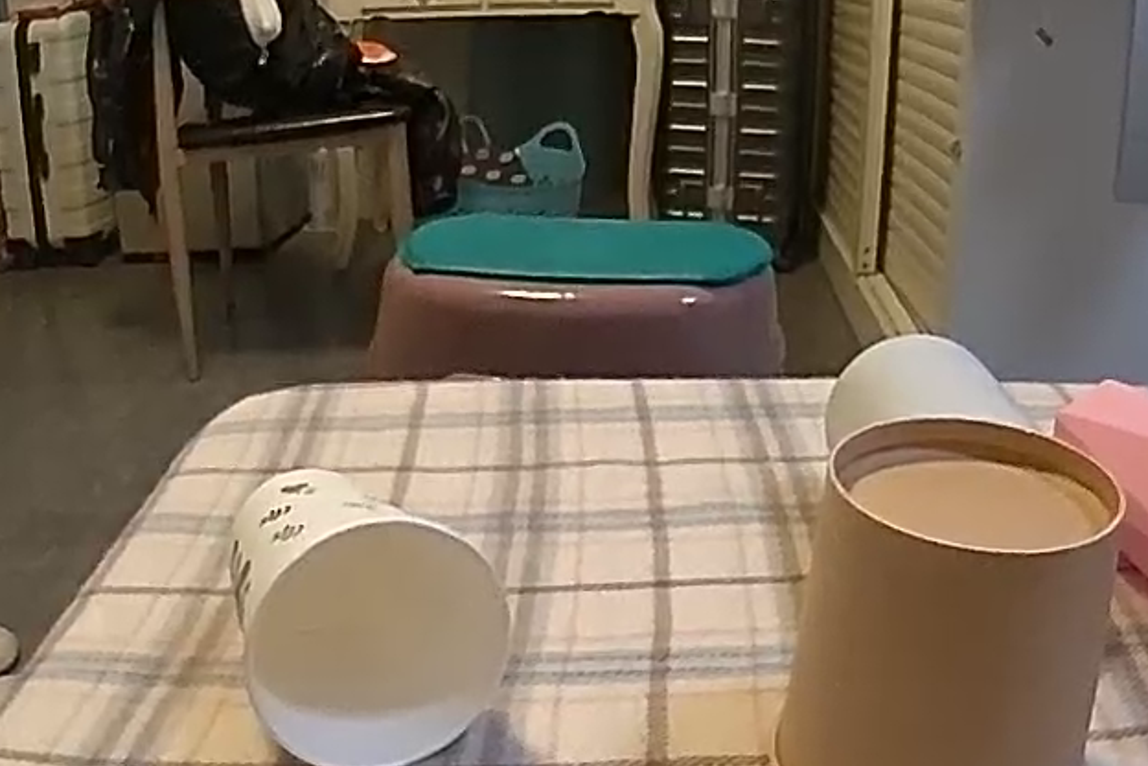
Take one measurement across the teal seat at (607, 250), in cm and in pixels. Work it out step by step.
True size ~ 30.9 cm
Endpoints: (403, 244), (769, 256)
Size in the image = sqrt((769 - 403)**2 + (256 - 244)**2) = 366 px
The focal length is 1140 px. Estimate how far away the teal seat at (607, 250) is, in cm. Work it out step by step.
Distance from the camera = focal length * true size / size in the image = 1140 * 30.9 / 366 = 96.2 cm
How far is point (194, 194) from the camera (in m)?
2.336
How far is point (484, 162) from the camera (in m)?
2.167
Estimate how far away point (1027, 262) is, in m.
1.332
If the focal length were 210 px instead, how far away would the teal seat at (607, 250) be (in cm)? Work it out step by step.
Distance from the camera = focal length * true size / size in the image = 210 * 30.9 / 366 = 17.7 cm
